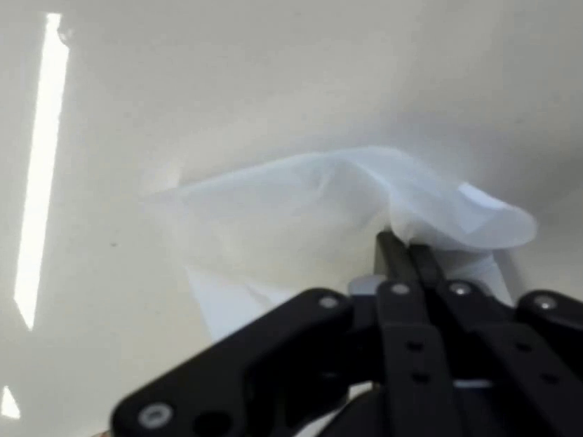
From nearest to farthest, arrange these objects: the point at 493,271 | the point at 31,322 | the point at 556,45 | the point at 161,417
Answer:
1. the point at 161,417
2. the point at 556,45
3. the point at 493,271
4. the point at 31,322

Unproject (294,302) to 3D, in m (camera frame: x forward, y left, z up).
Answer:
(0.121, -0.001, -0.020)

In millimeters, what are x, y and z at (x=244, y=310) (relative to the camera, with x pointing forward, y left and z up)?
(186, 17, -33)

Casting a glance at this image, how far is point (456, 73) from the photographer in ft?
0.50

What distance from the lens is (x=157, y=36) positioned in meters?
0.16

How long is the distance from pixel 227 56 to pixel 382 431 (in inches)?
4.62

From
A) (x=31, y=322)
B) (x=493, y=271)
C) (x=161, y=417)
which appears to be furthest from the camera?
(x=31, y=322)

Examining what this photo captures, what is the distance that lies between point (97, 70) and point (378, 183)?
96mm

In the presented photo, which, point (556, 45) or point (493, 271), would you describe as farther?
point (493, 271)

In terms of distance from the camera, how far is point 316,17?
0.494 feet

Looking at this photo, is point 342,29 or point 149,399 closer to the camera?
point 149,399

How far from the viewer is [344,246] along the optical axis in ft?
0.57

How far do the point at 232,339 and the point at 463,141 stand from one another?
0.10m

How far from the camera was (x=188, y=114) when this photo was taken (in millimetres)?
165

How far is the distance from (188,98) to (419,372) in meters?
0.11

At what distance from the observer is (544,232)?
0.16 meters

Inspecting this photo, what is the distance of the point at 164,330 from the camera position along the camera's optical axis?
195mm

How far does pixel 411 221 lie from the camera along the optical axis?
16.3 cm

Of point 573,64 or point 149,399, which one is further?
point 573,64

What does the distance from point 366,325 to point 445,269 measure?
61 millimetres

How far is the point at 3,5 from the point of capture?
0.16 meters

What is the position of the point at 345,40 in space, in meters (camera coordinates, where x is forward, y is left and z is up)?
(0.152, -0.016, 0.053)
